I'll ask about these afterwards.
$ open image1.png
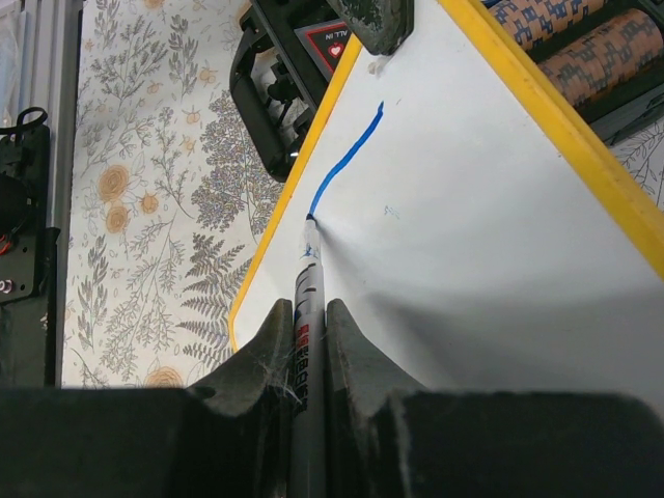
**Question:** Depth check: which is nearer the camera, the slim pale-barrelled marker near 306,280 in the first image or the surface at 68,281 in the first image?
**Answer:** Pretty sure it's the slim pale-barrelled marker near 306,280 in the first image.

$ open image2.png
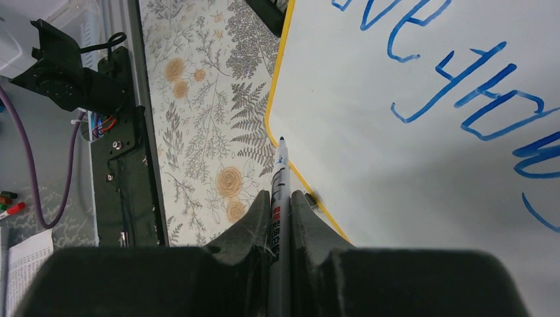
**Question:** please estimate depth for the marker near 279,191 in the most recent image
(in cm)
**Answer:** 13 cm, roughly.

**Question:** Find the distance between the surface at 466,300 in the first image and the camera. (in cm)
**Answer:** About 13 cm from the camera.

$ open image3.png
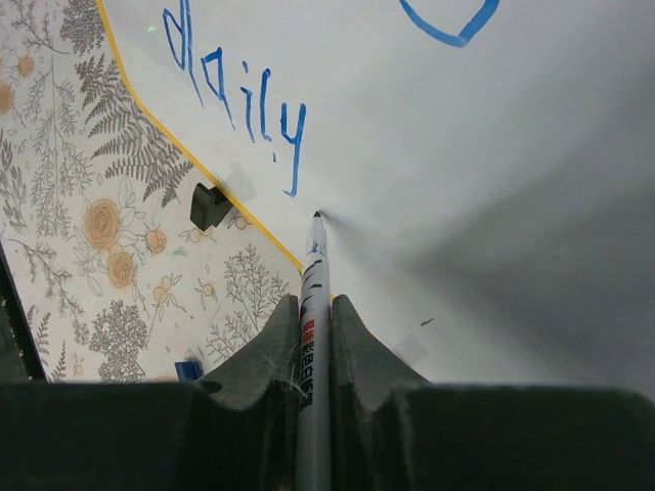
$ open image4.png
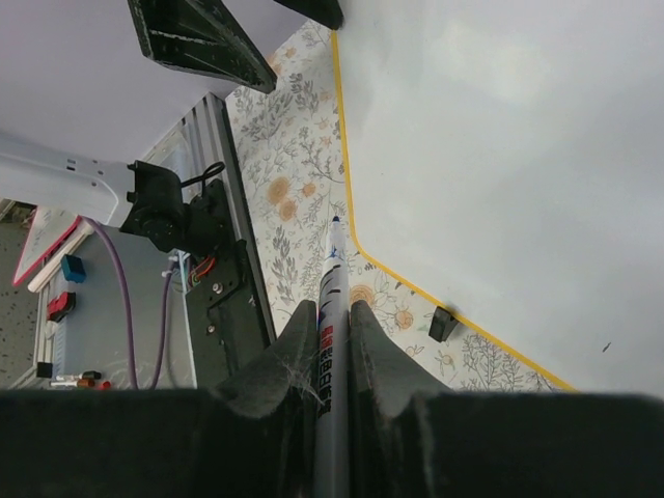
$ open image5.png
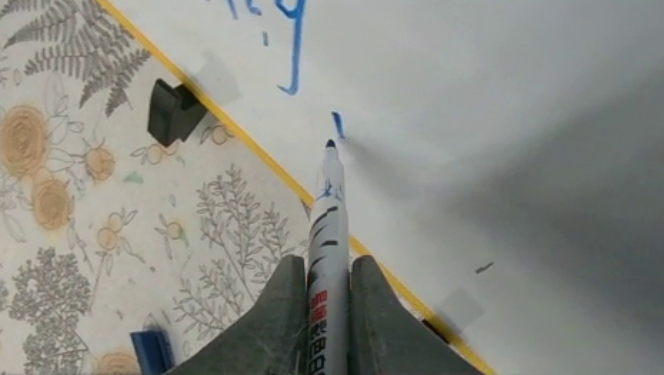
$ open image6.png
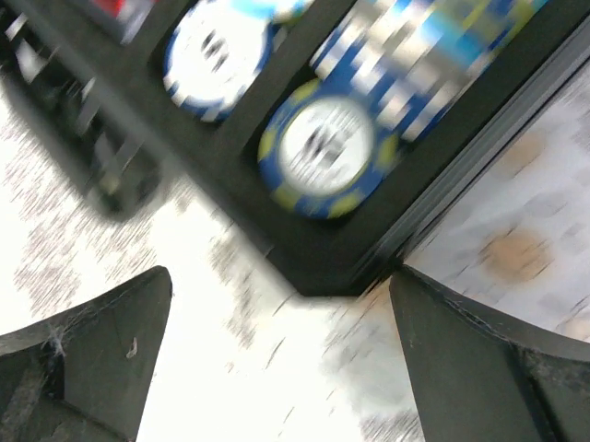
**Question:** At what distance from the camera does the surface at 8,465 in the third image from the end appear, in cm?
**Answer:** I'd say 3 cm.

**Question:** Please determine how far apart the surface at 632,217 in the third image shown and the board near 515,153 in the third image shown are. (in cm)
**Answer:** About 3 cm, straight-line.

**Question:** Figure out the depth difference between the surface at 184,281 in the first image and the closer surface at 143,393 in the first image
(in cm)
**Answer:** 36 cm farther.

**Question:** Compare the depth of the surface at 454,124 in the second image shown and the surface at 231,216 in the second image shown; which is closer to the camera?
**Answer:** The surface at 454,124 in the second image shown is closer to the camera.

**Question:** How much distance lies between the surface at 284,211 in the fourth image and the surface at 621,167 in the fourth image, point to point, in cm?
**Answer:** 42 cm or so.

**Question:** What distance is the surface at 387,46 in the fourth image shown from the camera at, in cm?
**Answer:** 30 cm from the camera.

